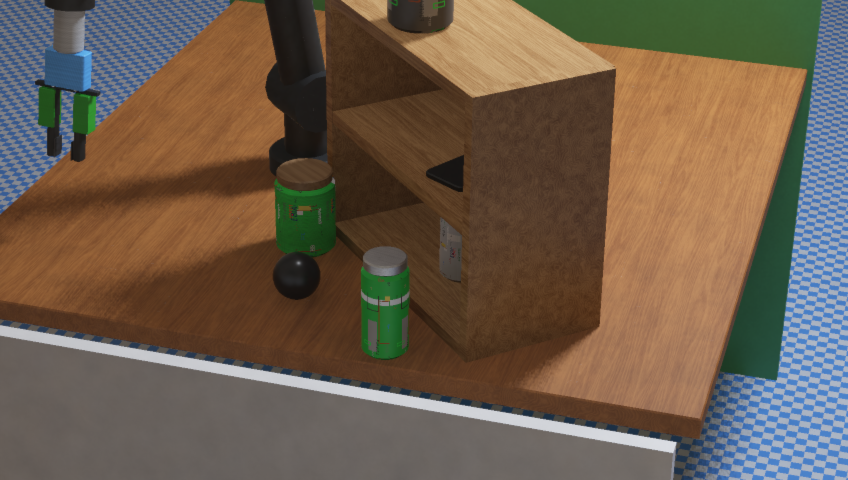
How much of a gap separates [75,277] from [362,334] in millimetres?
443

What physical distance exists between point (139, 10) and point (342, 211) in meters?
2.679

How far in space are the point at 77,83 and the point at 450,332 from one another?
2.083 ft

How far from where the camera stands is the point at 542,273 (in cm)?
235.9

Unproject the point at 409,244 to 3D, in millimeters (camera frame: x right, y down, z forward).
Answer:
(-20, 6, 2605)

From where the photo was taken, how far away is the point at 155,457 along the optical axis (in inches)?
82.76

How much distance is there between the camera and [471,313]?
2332 millimetres

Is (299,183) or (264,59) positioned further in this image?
(264,59)

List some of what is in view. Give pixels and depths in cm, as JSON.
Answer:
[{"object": "ball", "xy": [296, 275], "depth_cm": 246.0}]

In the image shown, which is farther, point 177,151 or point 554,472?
point 177,151

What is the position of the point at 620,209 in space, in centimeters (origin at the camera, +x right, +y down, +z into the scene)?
(29.0, -4.5, 274.5)

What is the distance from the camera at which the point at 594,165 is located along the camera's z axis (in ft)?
7.624

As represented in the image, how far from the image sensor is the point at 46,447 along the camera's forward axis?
214.3 cm

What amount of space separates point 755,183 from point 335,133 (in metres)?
0.671

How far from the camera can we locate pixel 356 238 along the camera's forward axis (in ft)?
8.591

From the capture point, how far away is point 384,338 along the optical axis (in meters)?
2.345

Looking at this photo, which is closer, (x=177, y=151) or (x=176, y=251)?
(x=176, y=251)

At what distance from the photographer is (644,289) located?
2.535 metres
